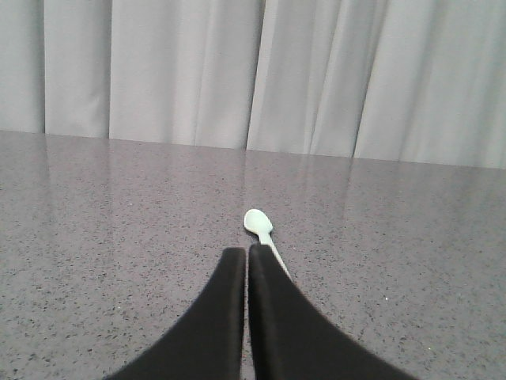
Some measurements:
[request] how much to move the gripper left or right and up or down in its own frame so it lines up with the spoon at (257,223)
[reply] It's 2.0 centimeters right and 14.4 centimeters down.
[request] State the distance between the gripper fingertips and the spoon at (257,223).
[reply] Something like 32.2 centimeters.
